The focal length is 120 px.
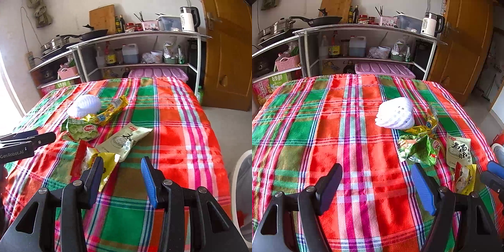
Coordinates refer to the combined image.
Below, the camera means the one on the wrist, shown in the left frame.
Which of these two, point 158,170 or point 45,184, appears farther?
point 45,184

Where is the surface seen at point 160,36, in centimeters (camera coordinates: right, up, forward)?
(38.0, 96.1, 97.6)

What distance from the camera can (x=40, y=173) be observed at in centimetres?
15.6

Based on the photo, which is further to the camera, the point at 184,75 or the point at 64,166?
the point at 184,75

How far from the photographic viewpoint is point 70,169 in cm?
16.2

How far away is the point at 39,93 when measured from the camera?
1148mm

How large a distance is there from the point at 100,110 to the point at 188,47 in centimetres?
127.5

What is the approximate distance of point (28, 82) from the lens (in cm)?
96.9

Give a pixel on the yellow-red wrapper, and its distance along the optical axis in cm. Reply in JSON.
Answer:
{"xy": [107, 160], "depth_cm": 14.2}

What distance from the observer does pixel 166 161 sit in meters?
0.151

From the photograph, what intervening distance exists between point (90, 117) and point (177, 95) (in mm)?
216

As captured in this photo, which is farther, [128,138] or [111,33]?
[111,33]

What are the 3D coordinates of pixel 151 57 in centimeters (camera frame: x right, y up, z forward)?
(25.5, 67.2, 101.9)

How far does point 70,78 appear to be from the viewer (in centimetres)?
99.5

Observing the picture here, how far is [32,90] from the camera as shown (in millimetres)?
1046

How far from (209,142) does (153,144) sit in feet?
0.318

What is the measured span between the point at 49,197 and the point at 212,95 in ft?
4.403

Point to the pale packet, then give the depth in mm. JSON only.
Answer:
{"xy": [126, 139], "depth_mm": 183}

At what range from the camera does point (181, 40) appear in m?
0.925
